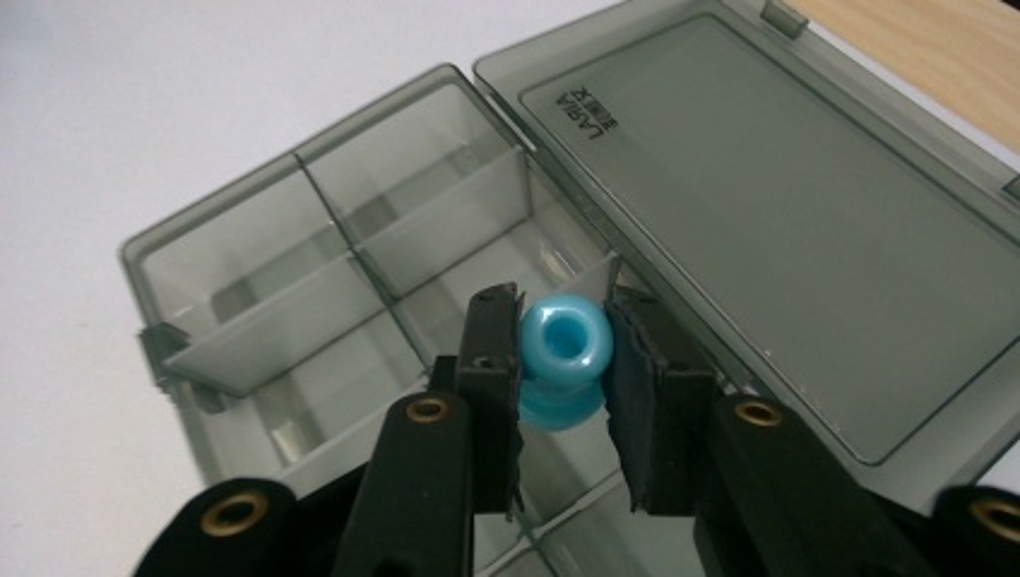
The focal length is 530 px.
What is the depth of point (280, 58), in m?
0.259
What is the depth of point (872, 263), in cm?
17.5
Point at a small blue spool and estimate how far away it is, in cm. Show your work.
Location: (564, 325)
Edge pixels: (566, 294), (566, 426)
Apparent span = 426 - 294 = 132 px
Physical span ≈ 2.5 cm
Distance from the camera = focal length * physical span / apparent span = 530 * 2.5 / 132 = 10.0 cm
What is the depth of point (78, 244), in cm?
22.6
